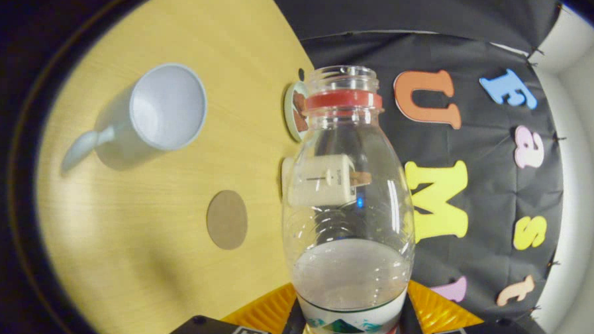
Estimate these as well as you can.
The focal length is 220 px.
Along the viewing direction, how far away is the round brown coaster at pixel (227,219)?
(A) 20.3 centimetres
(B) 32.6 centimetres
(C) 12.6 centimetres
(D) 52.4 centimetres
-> B
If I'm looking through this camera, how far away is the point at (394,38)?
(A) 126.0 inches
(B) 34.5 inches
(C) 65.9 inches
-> B
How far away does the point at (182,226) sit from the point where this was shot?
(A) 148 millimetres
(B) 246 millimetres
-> B
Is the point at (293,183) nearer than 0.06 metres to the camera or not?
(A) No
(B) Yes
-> A
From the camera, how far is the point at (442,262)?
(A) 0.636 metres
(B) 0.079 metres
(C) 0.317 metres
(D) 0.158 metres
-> A
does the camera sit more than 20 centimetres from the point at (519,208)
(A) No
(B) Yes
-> B
